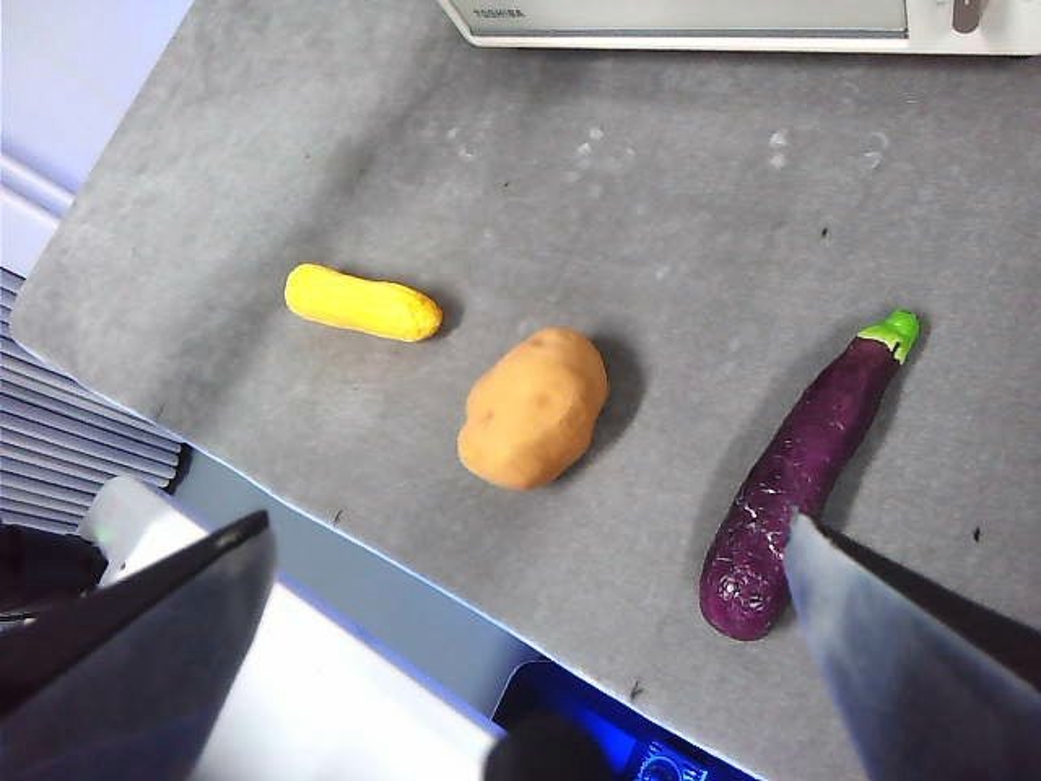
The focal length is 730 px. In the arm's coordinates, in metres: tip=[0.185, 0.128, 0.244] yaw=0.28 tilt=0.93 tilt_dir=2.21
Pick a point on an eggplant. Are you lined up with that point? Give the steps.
Eggplant: at (742, 593)
Spot straight below the gripper: (755, 672)
Offset right in the picture: about 0.005 m
Offset up in the picture: about 0.027 m
Picture right, in the arm's axes = (cos(yaw), sin(yaw)) = (cos(0.28), sin(0.28)) = (0.961, 0.276)
Picture up, in the arm's axes = (-sin(yaw), cos(yaw)) = (-0.276, 0.961)
Move = offset right * picture right + offset up * picture up = 0.005 * (0.961, 0.276) + 0.027 * (-0.276, 0.961) = (-0.003, 0.027) m
New position = tip + move = (0.185, 0.128) + (-0.003, 0.027) = (0.182, 0.155) m
Length of the move = sqrt((-0.003)^2 + 0.027^2) = 0.027 m
Lined up (within 0.02 m)? 0.027 >= 0.02, so no
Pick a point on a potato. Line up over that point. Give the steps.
Potato: at (532, 410)
Spot straight below the gripper: (755, 672)
Offset right in the picture: about -0.082 m
Offset up in the picture: about 0.118 m
Picture right, in the arm's axes = (cos(yaw), sin(yaw)) = (cos(0.28), sin(0.28)) = (0.961, 0.276)
Picture up, in the arm's axes = (-sin(yaw), cos(yaw)) = (-0.276, 0.961)
Move = offset right * picture right + offset up * picture up = -0.082 * (0.961, 0.276) + 0.118 * (-0.276, 0.961) = (-0.111, 0.091) m
New position = tip + move = (0.185, 0.128) + (-0.111, 0.091) = (0.074, 0.219) m
Length of the move = sqrt((-0.111)^2 + 0.091^2) = 0.144 m
Lined up to begin with (within 0.02 m)? 0.144 >= 0.02, so no
